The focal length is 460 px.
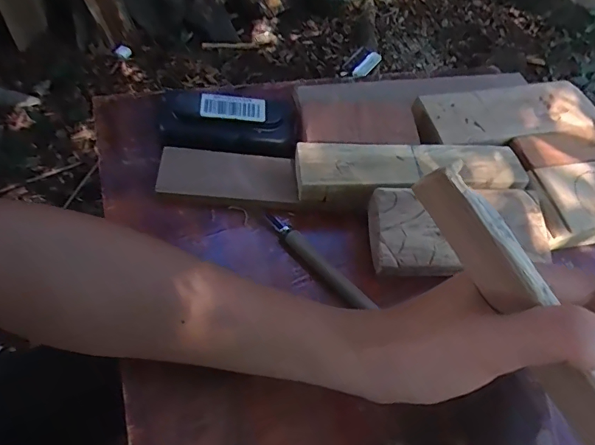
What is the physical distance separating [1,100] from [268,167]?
1905 millimetres

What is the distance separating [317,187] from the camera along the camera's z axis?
0.329 m

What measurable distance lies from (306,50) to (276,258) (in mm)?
1819

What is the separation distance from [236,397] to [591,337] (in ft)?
0.641

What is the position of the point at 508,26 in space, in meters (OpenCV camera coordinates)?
(1.073, -0.997, 2.288)

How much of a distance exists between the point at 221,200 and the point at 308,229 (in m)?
0.071

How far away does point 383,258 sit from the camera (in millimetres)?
299

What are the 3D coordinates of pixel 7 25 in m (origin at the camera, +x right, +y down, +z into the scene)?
(-1.060, -0.721, 1.710)

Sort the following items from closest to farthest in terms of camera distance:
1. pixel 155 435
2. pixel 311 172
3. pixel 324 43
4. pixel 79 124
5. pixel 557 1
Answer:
1. pixel 155 435
2. pixel 311 172
3. pixel 79 124
4. pixel 324 43
5. pixel 557 1

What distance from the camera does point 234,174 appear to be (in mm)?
349

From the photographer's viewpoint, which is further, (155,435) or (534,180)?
(534,180)

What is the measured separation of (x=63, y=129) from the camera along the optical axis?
5.173 feet

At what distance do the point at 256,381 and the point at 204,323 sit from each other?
2.92 inches

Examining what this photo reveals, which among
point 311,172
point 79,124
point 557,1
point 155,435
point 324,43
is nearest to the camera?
point 155,435

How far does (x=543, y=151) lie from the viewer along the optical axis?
1.239 ft

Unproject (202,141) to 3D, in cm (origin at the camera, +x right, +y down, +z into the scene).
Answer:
(-7.3, -6.3, 35.4)

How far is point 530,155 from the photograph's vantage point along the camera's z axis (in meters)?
0.372

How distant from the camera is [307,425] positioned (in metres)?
0.275

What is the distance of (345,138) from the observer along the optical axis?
0.348 meters

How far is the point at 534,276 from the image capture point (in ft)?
0.587

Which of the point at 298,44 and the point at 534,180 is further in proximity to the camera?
the point at 298,44

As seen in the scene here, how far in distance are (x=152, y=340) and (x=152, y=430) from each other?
0.177ft

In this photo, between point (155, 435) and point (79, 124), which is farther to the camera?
point (79, 124)
